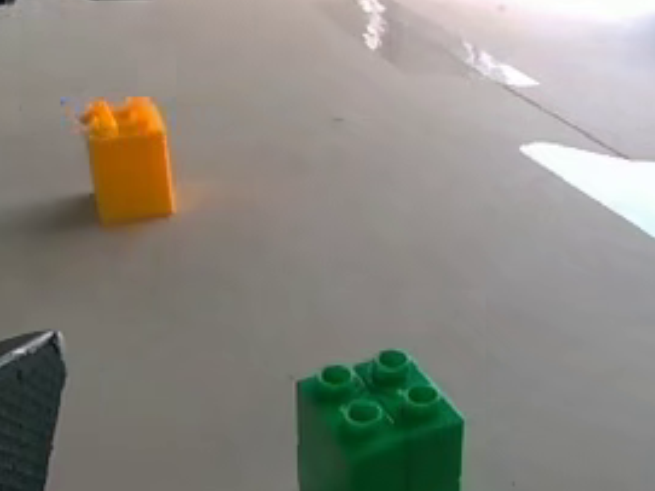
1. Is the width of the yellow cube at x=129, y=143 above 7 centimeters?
no
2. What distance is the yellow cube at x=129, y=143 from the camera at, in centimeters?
37.0 centimeters
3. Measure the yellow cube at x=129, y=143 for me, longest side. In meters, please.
0.045 meters
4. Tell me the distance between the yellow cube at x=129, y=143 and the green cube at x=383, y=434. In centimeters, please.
19.4 centimeters
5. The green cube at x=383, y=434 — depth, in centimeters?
21.8 centimeters
